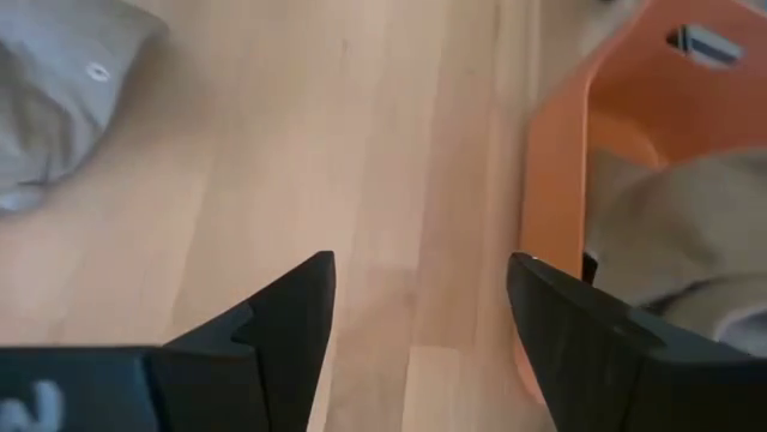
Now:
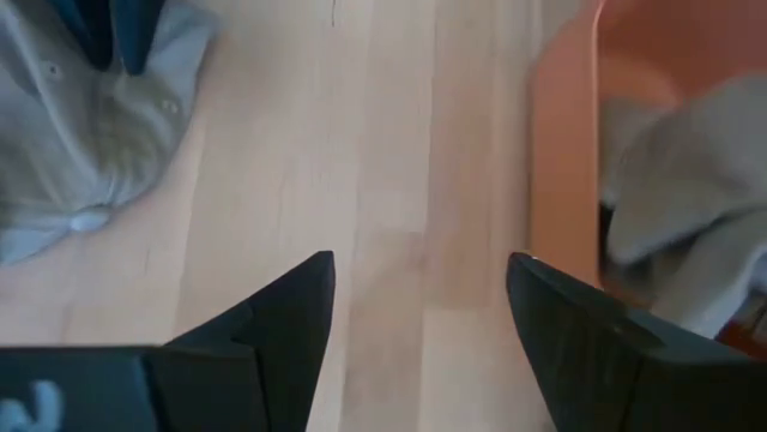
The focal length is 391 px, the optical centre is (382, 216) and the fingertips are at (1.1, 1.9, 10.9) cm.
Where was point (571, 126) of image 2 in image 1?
[561, 179]
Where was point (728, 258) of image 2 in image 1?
[699, 323]
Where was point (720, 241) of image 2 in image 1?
[693, 308]
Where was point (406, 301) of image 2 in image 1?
[394, 337]
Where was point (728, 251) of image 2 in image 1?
[699, 317]
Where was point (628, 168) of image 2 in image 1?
[611, 223]
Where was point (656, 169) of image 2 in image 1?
[637, 230]
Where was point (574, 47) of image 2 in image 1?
[568, 106]
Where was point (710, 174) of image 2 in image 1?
[683, 241]
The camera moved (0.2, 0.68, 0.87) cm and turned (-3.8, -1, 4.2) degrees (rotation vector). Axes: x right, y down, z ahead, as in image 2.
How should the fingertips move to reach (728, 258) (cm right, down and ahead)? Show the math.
Match in image 1: (699, 323)
Lens distortion: small
With the camera's turn undone = (699, 323) rotated by (3.8, 1, -4.2) degrees = (712, 273)
Shift in x = 712 - 728 = -16 px
Pixels from centre = 712 - 382 = 330 px
Depth = (focal length * move right - pixels from centre * move ahead) / shift = (391 * 0.2 - 330 * 0.87) / (-16) = (78.2 - 287.1) / (-16) = -208.9 / (-16) = 13.1 cm
Right of the camera = (x - centre x) * depth / focal length = (728 - 382) * 13.1 / 391 = 11.6 cm
Down from the camera = (y - centre y) * depth / focal length = (258 - 216) * 13.1 / 391 = 1.4 cm
From the fingertips = (right, down, depth) - fingertips = (11.6, 1.4, 13.1) - (1.1, 1.9, 10.9) = (10.5, -0.5, 2.2) cm
Would the fingertips close on that exact spot? no
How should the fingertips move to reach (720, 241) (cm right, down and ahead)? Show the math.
Match in image 1: (693, 308)
Lens distortion: small
With the camera's turn undone = (693, 308) rotated by (3.8, 1, -4.2) degrees = (706, 259)
Shift in y = 259 - 241 = 18 px
Pixels from centre = 259 - 216 = 43 px
Depth = (focal length * move down - pixels from centre * move ahead) / shift = (391 * 0.68 - 43 * 0.87) / 18 = (265.88 - 37.41) / 18 = 228.47 / 18 = 12.7 cm
Right of the camera = (x - centre x) * depth / focal length = (720 - 382) * 12.7 / 391 = 11.0 cm
Down from the camera = (y - centre y) * depth / focal length = (241 - 216) * 12.7 / 391 = 0.8 cm
From the fingertips = (right, down, depth) - fingertips = (11.0, 0.8, 12.7) - (1.1, 1.9, 10.9) = (9.9, -1.1, 1.8) cm
Would the fingertips close on that exact spot? no
